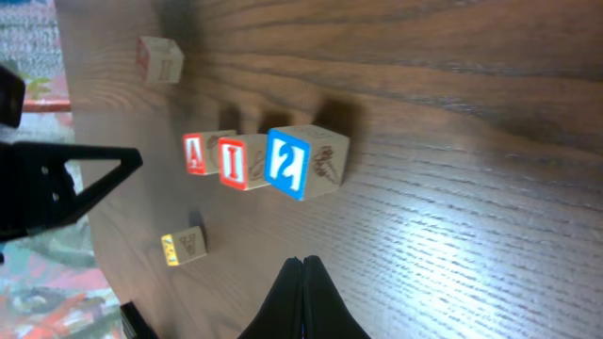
### does point <531, 21> exceed 40 mm in distance from the camera
yep

### How far away does point <315, 122> sit from the point where this was shot?
about 173 mm

### Report the depth value at point <475, 126>.
about 115 mm

### Quick one: point <202, 249> or point <596, 236>, which is farther out from the camera?
point <202, 249>

### Point <140, 54> — depth?
about 270 mm

### How far apart, point to point, are point <315, 122> and point <202, 249>?
about 200 mm

### Range to point <174, 321>?
about 423 mm

### How far is point <531, 21> located from point <475, 126>?
about 37 mm

